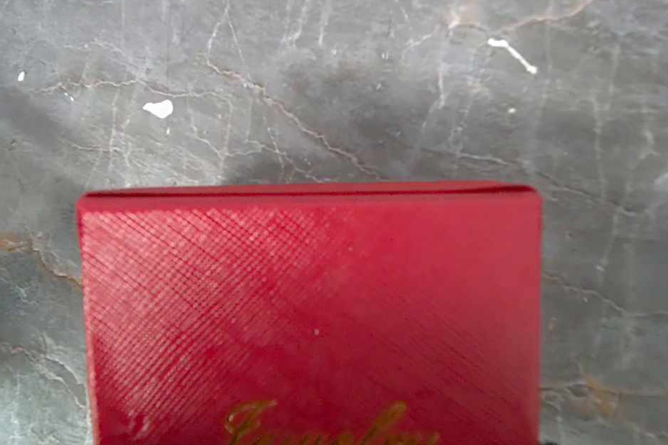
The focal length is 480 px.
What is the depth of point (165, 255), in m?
0.084
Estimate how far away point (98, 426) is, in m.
0.085
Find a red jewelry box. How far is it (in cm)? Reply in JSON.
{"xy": [313, 327], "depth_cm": 8.5}
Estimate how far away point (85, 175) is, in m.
0.178
